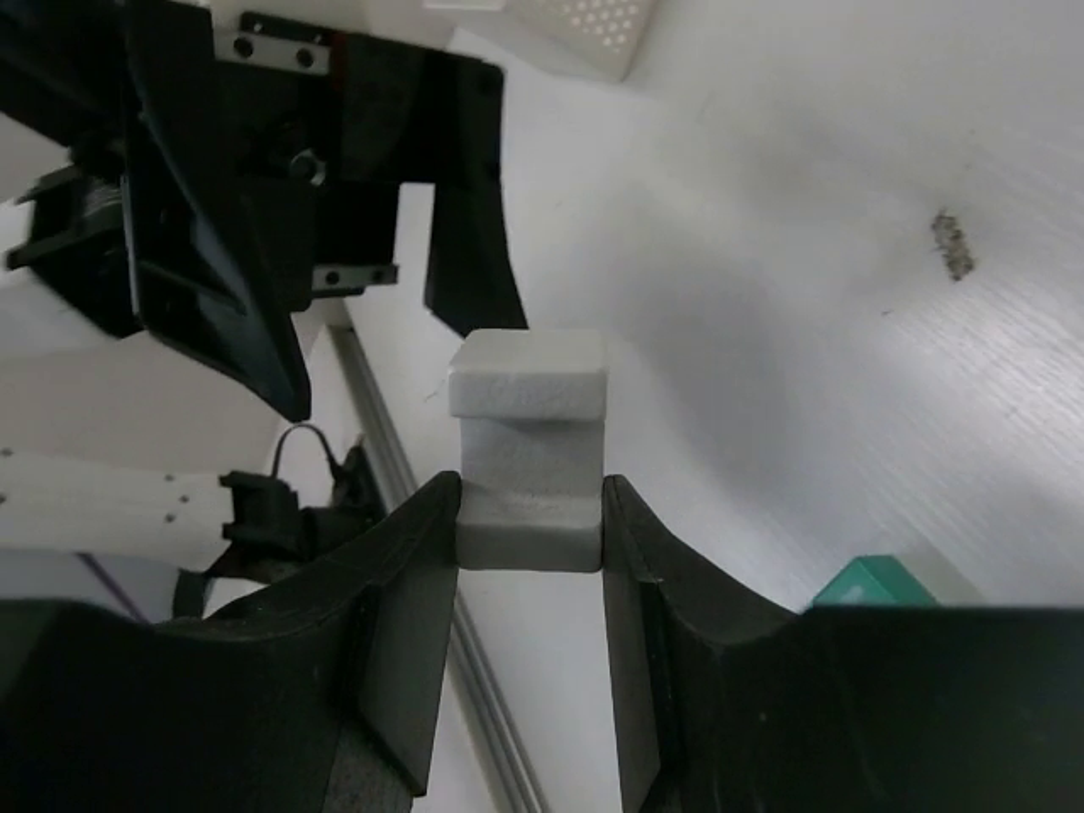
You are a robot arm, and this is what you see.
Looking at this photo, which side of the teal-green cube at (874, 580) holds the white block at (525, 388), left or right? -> left
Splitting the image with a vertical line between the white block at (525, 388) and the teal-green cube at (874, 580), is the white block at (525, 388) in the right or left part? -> left
